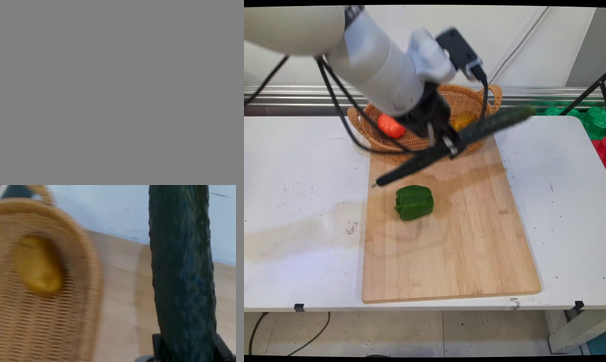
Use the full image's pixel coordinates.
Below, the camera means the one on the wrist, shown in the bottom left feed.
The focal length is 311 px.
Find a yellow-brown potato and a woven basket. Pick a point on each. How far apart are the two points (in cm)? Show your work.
Yellow-brown potato: at (39, 270), depth ≈ 40.4 cm
Woven basket: at (75, 344), depth ≈ 41.7 cm
Difference in the image plane ≈ 10.7 cm
Depth difference = 41.7 - 40.4 = 1.3 cm
Total distance = √(difference in the image plane² + depth difference²) = √(10.7² + 1.3²) = 10.8 cm
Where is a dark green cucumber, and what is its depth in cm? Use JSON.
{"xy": [184, 292], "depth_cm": 14.4}
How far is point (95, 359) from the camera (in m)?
0.413
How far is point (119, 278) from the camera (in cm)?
44.0
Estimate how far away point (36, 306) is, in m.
0.445
